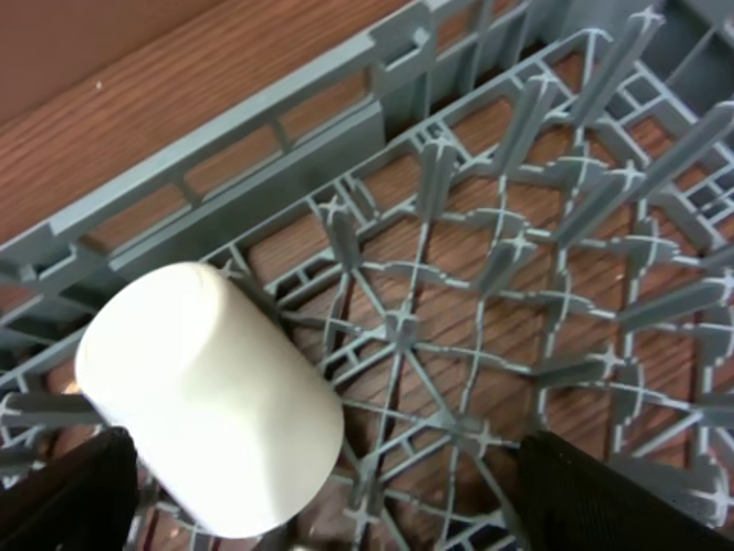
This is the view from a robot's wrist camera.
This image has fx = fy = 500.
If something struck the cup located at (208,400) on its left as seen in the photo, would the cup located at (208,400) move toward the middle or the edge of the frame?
the middle
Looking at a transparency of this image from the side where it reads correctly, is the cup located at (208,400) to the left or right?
left
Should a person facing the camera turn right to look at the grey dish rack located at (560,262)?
no
